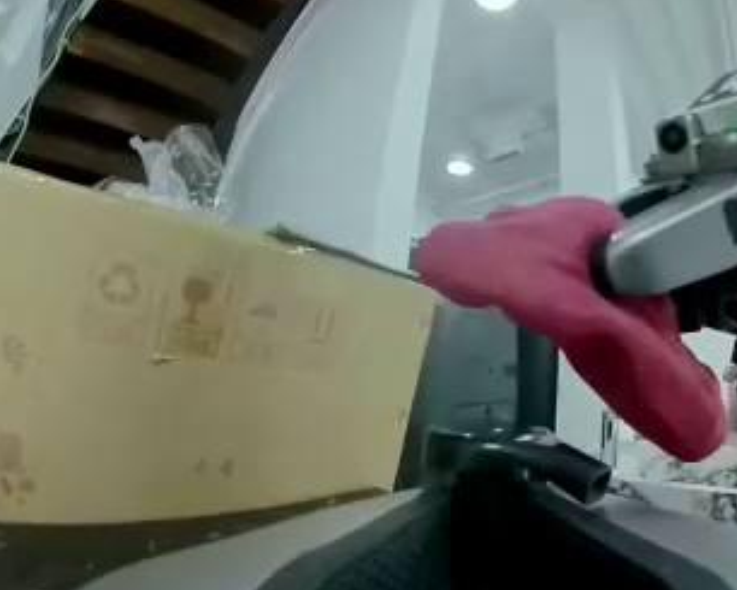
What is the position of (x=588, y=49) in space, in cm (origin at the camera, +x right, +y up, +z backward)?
(94.0, 118.8, -130.4)

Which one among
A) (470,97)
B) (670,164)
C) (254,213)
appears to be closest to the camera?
(670,164)

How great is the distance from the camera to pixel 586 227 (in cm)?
11.2

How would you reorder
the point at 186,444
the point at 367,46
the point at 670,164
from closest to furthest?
the point at 670,164
the point at 186,444
the point at 367,46

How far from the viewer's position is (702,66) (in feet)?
4.713

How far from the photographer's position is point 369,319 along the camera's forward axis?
0.412m

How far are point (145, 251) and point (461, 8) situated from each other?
7.806 ft

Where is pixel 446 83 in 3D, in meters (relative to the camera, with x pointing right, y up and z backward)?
(0.500, 1.580, -2.459)

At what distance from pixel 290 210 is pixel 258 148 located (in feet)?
2.482

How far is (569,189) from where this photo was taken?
4.116ft

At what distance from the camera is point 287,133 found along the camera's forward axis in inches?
54.00

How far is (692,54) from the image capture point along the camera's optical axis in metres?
1.398

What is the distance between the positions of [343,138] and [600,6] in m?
1.651

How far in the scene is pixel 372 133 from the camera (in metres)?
0.820

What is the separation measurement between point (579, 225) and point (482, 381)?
0.973 metres

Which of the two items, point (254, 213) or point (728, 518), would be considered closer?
point (728, 518)

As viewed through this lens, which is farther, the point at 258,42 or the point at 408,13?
the point at 258,42

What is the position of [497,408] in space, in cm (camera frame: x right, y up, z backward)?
(38.3, -35.2, -103.2)

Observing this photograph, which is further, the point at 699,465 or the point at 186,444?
the point at 699,465

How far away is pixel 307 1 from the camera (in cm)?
145.6

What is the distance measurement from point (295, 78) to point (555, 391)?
5.613ft

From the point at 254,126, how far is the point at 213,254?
188.4cm

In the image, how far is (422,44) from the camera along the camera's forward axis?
0.843 m
